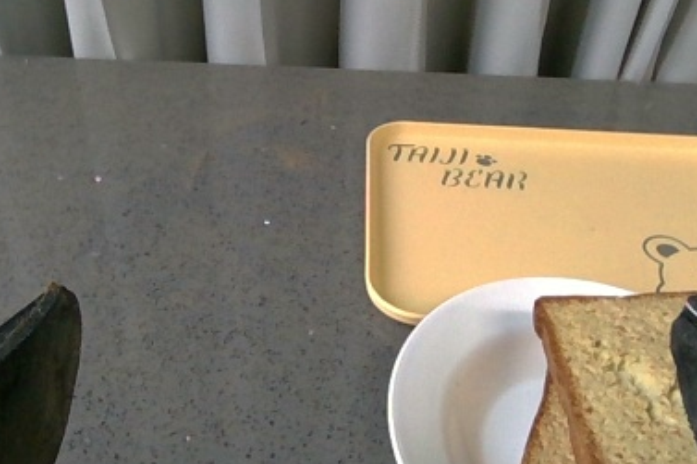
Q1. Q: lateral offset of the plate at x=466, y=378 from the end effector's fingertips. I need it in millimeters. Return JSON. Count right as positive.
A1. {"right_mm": 76}

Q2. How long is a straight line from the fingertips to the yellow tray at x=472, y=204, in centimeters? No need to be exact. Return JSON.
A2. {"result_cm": 44}

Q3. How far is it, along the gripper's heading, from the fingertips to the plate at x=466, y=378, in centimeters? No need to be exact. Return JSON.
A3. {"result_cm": 20}

